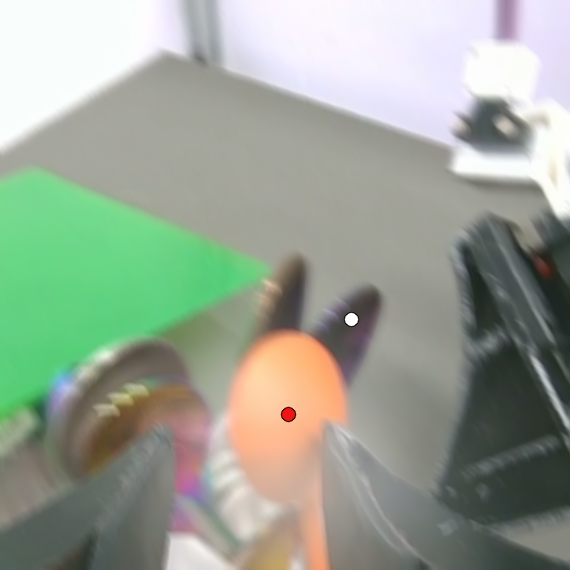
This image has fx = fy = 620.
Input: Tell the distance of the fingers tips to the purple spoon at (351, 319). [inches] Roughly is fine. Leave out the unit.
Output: 2
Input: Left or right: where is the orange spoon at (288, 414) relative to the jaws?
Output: right
